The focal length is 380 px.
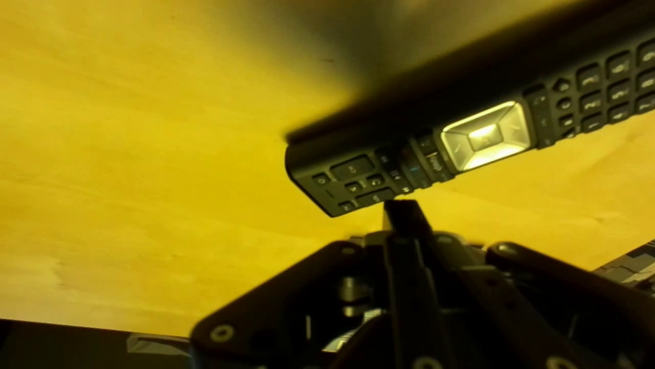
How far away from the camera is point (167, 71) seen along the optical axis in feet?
0.56

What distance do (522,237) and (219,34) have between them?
0.826ft

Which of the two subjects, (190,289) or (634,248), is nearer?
(634,248)

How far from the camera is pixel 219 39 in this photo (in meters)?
0.16

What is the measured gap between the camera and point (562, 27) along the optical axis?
0.497 ft

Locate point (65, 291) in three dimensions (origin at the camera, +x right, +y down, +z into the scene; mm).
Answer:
(-250, 100, 355)

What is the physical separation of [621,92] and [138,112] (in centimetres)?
21.4

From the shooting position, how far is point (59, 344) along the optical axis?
200.1 cm

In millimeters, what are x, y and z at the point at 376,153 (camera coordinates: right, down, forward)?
(21, -15, 173)

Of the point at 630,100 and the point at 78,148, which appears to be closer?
the point at 630,100

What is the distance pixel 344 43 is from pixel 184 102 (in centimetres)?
8.3

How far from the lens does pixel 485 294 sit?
0.302 feet

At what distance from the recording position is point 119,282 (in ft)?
1.13

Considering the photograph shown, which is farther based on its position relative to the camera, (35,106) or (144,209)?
(144,209)

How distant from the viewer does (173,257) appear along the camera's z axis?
12.06 inches

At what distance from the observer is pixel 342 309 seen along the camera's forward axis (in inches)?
4.87

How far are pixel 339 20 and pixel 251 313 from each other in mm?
116

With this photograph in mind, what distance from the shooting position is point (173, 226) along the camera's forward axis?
27.1 cm

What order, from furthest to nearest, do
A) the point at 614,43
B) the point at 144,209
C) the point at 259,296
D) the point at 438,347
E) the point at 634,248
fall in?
the point at 634,248 > the point at 144,209 > the point at 614,43 > the point at 259,296 > the point at 438,347

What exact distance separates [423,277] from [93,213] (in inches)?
9.71

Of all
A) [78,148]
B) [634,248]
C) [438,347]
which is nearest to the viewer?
[438,347]

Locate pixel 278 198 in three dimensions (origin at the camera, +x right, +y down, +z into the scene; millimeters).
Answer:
(-33, 8, 243)

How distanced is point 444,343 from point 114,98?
0.596 feet
